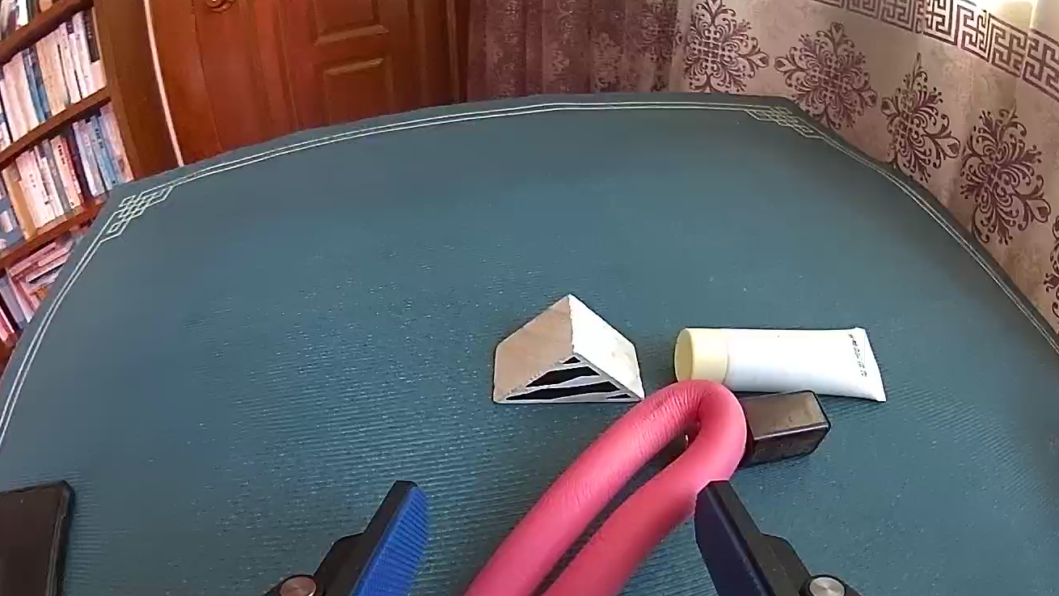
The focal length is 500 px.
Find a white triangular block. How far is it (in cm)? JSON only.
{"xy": [567, 355], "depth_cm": 16.8}
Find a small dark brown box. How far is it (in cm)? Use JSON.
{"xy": [785, 424], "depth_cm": 16.1}
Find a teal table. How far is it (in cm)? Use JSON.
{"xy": [324, 306], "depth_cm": 22.1}
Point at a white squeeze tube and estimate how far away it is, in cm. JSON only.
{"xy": [793, 359], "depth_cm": 18.4}
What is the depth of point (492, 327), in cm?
21.4
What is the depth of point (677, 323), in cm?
21.9
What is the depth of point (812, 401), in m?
0.17
